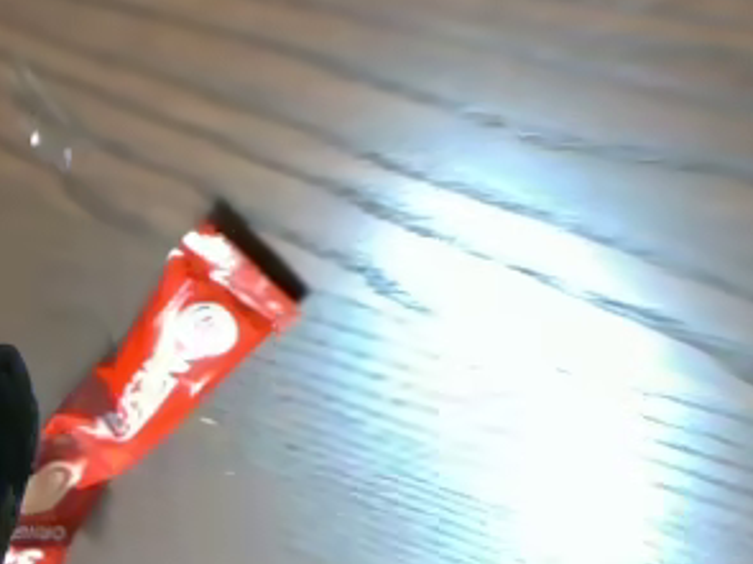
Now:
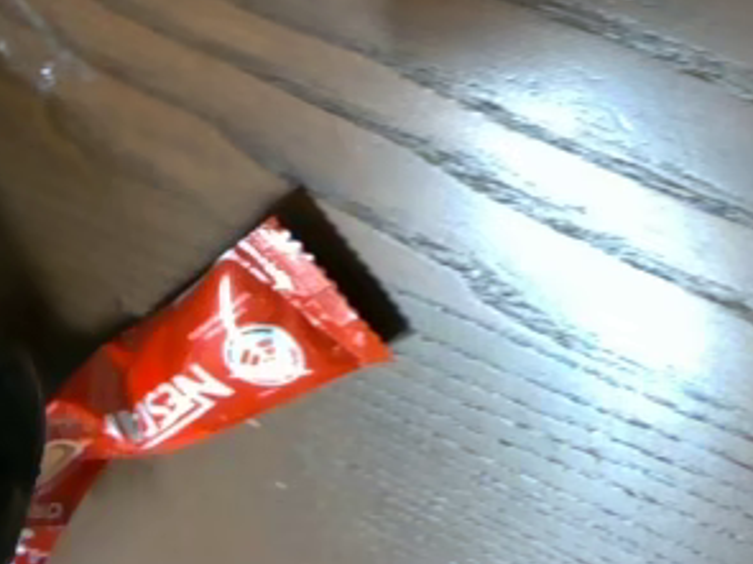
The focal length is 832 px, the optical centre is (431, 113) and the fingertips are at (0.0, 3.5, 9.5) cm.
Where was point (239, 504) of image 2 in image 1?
[198, 499]
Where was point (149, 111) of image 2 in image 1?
[143, 179]
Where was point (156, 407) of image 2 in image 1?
[134, 394]
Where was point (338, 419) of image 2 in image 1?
[270, 404]
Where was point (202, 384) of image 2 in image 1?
[165, 362]
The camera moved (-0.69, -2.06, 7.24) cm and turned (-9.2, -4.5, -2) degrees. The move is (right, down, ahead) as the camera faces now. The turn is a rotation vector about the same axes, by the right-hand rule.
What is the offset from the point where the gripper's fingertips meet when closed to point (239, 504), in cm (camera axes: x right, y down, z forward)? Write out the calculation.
Match in image 1: (198, 499)
Lens distortion: small
Without the rotation = (198, 499) rotated by (9.2, 4.5, 2) degrees = (268, 335)
Parallax in y = 335 - 504 = -169 px
Pixels from centre = 335 - 113 = 222 px
Depth = (focal length * move down - pixels from centre * move ahead) / parallax = (832 * (-2.06) - 222 * 7.24) / (-169) = (-1713.92 - 1607.28) / (-169) = -3321.2 / (-169) = 19.7 cm
Right of the camera = (x - centre x) * depth / focal length = (239 - 431) * 19.7 / 832 = -4.5 cm
Down from the camera = (y - centre y) * depth / focal length = (504 - 113) * 19.7 / 832 = 9.3 cm
From the fingertips = (right, down, depth) - fingertips = (-4.5, 9.3, 19.7) - (0.0, 3.5, 9.5) = (-4.5, 5.8, 10.2) cm
Between the fingers? no
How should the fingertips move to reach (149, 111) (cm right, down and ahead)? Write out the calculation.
Match in image 1: (143, 179)
Lens distortion: small
Without the rotation = (143, 179) rotated by (9.2, 4.5, 2) degrees = (214, 36)
Parallax in y = 36 - 111 = -75 px
Pixels from centre = 36 - 113 = -77 px
Depth = (focal length * move down - pixels from centre * move ahead) / parallax = (832 * (-2.06) - (-77) * 7.24) / (-75) = (-1713.92 - (-557.48)) / (-75) = -1156.44 / (-75) = 15.4 cm
Right of the camera = (x - centre x) * depth / focal length = (149 - 431) * 15.4 / 832 = -5.2 cm
Down from the camera = (y - centre y) * depth / focal length = (111 - 113) * 15.4 / 832 = 0.0 cm
From the fingertips = (right, down, depth) - fingertips = (-5.2, 0.0, 15.4) - (0.0, 3.5, 9.5) = (-5.2, -3.5, 5.9) cm
Between the fingers? no
